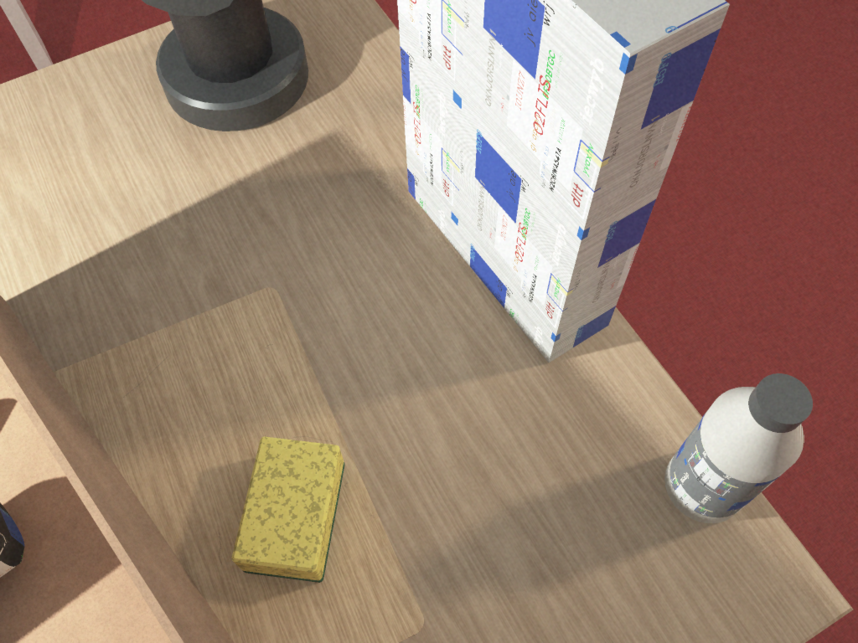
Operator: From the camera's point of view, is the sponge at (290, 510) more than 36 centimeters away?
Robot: Yes.
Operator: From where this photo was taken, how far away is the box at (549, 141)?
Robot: 44.9 centimeters.
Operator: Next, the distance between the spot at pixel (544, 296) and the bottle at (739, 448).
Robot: 16.6 centimeters.
